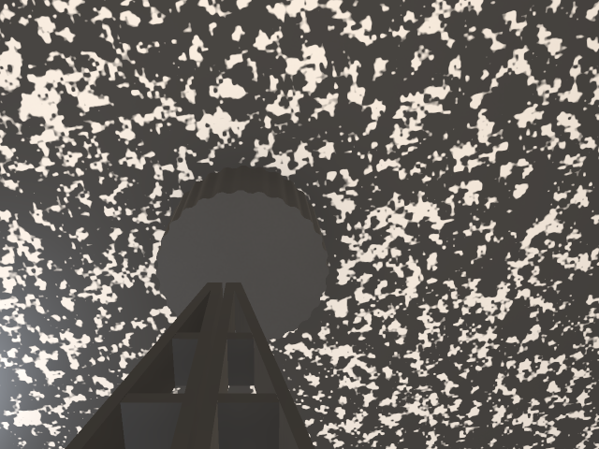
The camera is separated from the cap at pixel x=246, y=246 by 0.152 metres.
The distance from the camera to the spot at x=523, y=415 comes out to 0.218 metres.
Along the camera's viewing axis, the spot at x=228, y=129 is 0.166 metres out.
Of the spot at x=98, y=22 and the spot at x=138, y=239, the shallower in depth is the spot at x=98, y=22.
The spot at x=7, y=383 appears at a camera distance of 0.196 metres.
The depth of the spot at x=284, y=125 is 0.167 metres.
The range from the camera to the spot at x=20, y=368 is 0.194 metres.
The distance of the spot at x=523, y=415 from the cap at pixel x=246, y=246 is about 0.146 metres.
